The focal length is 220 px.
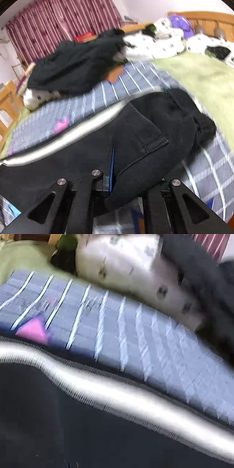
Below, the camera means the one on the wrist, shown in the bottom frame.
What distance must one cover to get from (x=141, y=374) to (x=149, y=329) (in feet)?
0.618

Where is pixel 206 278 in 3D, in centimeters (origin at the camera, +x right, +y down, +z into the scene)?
(24.7, -20.4, 54.0)

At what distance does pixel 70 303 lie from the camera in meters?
0.442

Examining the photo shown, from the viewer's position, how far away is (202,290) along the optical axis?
53.8 cm

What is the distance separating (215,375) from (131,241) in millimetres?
422

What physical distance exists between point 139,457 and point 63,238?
698mm

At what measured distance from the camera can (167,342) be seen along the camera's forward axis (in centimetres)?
49.1

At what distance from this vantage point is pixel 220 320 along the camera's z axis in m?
0.546

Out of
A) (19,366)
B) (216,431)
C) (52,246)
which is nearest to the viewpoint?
(19,366)

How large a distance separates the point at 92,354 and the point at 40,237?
1558 mm

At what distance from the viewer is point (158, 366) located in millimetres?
381

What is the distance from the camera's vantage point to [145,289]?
1.966ft

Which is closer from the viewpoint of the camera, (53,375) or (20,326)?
(53,375)

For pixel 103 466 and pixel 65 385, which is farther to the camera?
pixel 65 385

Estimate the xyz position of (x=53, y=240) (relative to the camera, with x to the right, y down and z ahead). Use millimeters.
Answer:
(-234, -507, 870)

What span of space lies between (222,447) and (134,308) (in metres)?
0.364

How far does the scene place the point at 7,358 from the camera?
0.652ft

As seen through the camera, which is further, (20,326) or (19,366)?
(20,326)

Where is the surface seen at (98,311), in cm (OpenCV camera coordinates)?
(-3.5, -8.4, 46.4)

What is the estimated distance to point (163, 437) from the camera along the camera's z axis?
0.230 meters

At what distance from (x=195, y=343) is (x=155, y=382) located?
28.9cm

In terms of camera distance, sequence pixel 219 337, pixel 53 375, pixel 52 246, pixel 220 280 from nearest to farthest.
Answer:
pixel 53 375, pixel 220 280, pixel 219 337, pixel 52 246

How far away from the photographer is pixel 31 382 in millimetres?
182
